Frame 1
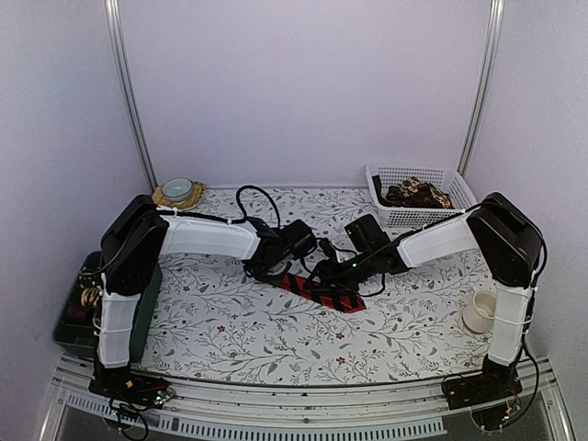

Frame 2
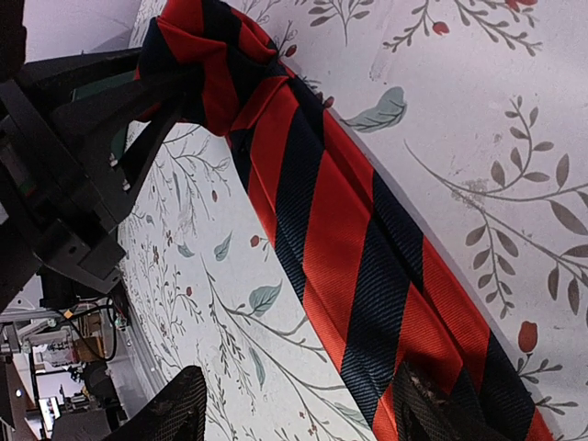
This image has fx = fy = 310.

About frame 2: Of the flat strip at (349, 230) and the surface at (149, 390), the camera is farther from the surface at (149, 390).
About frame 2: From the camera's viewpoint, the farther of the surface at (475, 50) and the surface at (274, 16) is the surface at (274, 16).
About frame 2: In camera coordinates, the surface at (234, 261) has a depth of 17.6 cm.
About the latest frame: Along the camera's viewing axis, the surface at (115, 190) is 11.2 cm out.
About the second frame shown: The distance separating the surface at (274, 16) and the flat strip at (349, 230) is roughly 12.4 cm.
